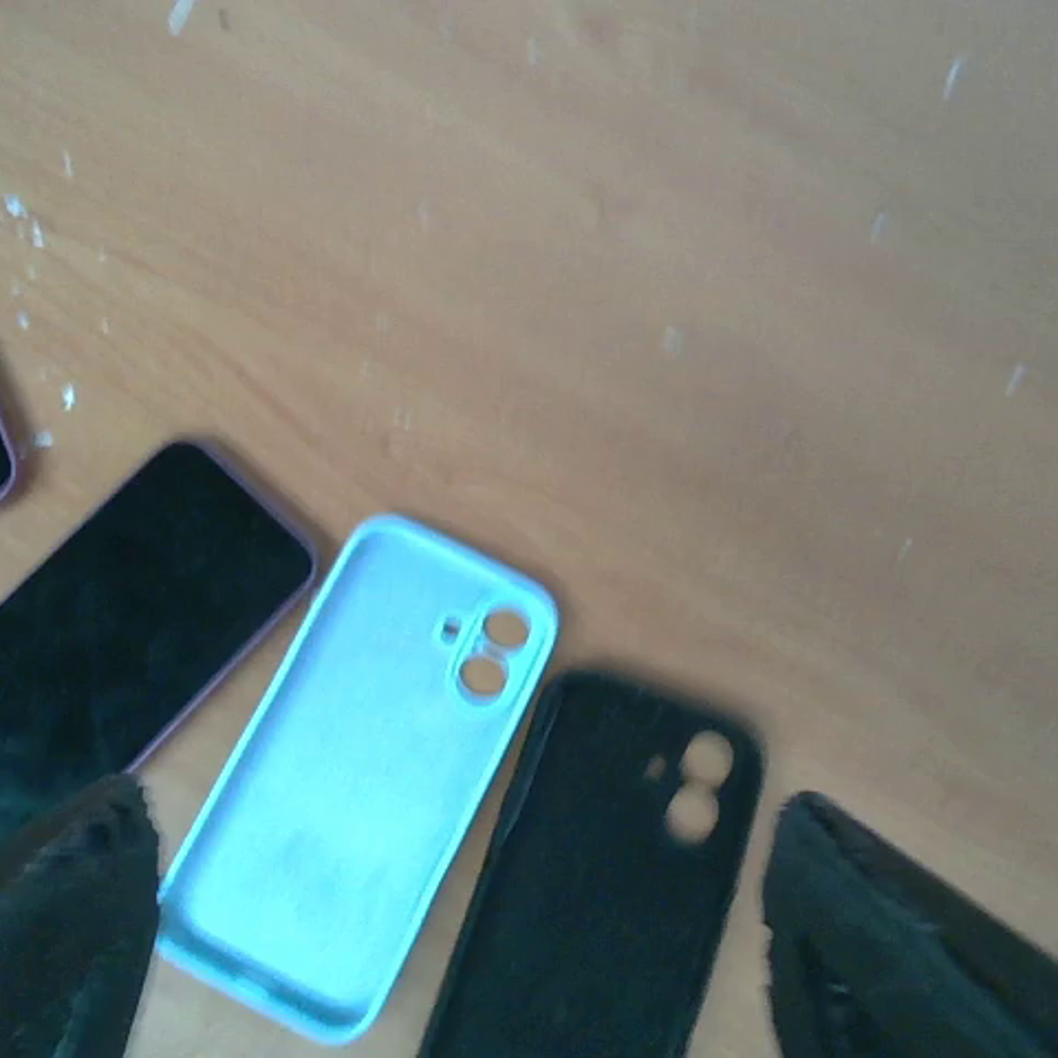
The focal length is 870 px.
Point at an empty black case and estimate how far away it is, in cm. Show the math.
Pixel: (600, 893)
Opposite edges: (488, 854), (722, 932)
Size in the image = sqrt((722 - 488)**2 + (932 - 854)**2) = 247 px
Physical size ~ 7.8 cm
Depth = focal length * physical size / size in the image = 870 * 7.8 / 247 = 27.5 cm
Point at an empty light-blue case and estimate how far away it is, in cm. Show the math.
Pixel: (358, 772)
Opposite edges: (242, 1001), (475, 551)
Size in the image = sqrt((475 - 242)**2 + (1001 - 551)**2) = 507 px
Physical size ~ 15.8 cm
Depth = focal length * physical size / size in the image = 870 * 15.8 / 507 = 27.1 cm
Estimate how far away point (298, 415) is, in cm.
30.6
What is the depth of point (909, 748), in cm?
29.0
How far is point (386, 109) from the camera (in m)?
0.334
